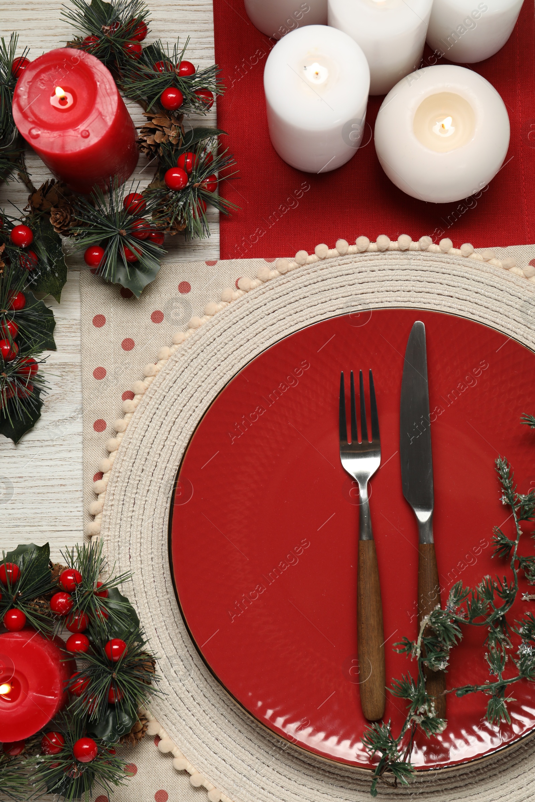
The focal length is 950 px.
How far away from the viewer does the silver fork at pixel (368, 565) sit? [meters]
0.53 meters
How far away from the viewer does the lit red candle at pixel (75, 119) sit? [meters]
0.53 meters
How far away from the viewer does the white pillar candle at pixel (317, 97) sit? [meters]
0.53 meters
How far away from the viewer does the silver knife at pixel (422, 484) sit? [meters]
0.54 meters
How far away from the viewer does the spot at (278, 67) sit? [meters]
0.53 meters
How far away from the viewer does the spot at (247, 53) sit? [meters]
0.60 meters
